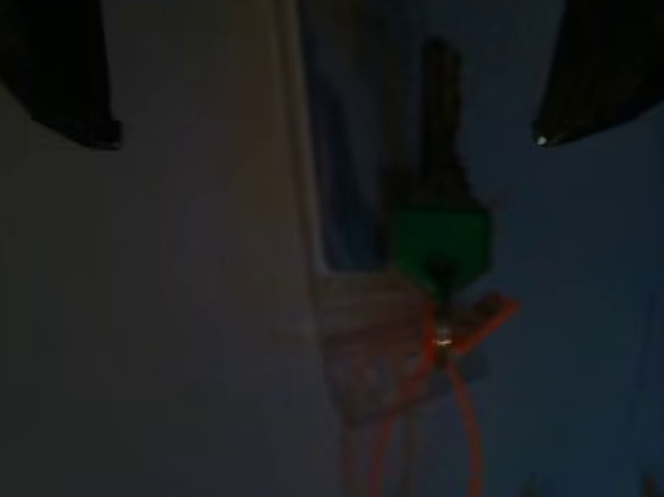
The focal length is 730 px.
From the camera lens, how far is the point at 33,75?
0.273 ft

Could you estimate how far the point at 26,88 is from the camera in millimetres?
87

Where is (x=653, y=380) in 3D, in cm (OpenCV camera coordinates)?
(9.1, 3.7, 21.6)

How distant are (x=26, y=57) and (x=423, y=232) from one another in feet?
0.296

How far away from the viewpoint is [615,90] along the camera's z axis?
0.094 meters

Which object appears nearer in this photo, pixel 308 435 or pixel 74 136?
pixel 74 136

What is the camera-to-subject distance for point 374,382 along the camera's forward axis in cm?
16.8

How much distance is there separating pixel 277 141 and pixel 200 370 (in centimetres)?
5.2

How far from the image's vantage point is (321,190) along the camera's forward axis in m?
0.163

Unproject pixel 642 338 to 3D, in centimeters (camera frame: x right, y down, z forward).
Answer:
(8.8, 2.6, 21.5)

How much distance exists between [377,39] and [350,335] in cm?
7.0

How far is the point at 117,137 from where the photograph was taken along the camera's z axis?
10.3 centimetres

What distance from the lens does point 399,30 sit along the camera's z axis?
0.178m

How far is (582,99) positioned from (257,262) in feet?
0.253

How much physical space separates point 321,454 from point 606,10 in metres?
0.107

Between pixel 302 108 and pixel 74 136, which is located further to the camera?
pixel 302 108

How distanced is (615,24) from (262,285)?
0.089 m

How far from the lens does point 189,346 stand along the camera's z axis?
0.476 ft

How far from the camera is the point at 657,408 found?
0.216 m

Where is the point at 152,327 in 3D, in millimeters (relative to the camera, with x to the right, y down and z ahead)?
(-35, 16, 141)
